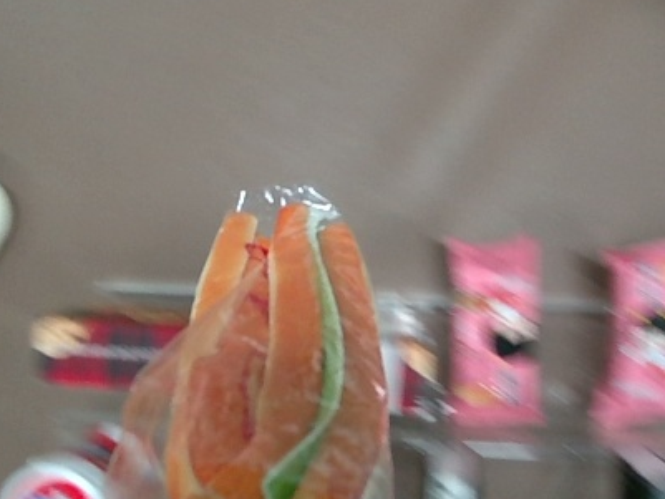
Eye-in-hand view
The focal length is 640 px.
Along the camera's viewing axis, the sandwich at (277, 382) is 5.3 in out.
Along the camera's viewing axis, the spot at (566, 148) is 19.0 in out.
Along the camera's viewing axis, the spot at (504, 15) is 19.1 in out.
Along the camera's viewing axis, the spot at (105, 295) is 19.6 in out.
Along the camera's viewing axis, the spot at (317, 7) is 19.4 in out.
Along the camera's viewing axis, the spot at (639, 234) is 18.8 in out.
